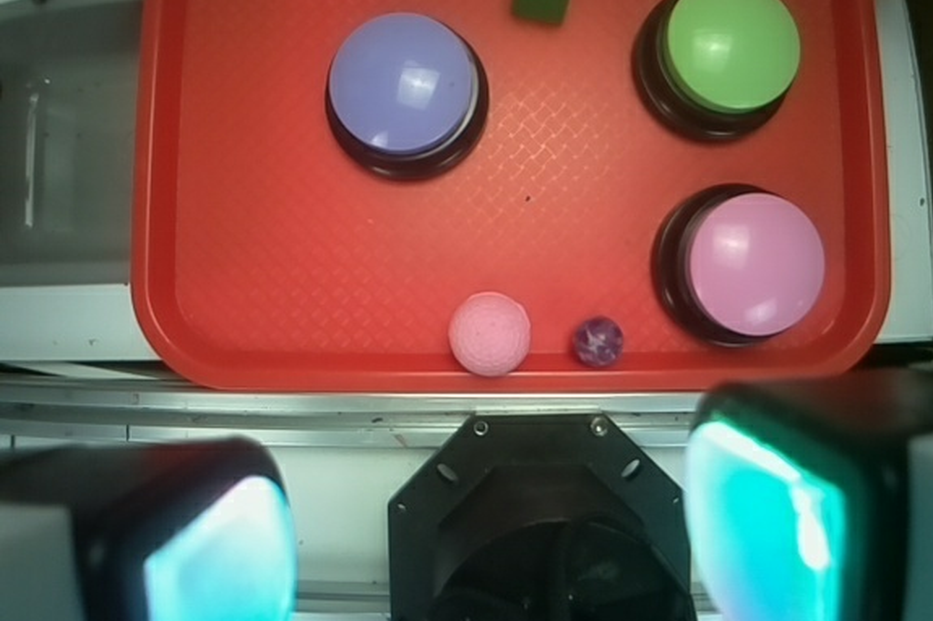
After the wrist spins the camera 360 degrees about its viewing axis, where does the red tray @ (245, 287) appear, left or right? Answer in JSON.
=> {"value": "left"}
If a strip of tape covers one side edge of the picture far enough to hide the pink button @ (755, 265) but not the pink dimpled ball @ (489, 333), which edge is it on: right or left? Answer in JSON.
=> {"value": "right"}
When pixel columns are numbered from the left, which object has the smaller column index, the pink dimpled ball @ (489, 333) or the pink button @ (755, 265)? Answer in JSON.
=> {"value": "the pink dimpled ball"}
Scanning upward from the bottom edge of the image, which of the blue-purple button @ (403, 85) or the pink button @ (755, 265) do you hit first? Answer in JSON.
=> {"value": "the pink button"}
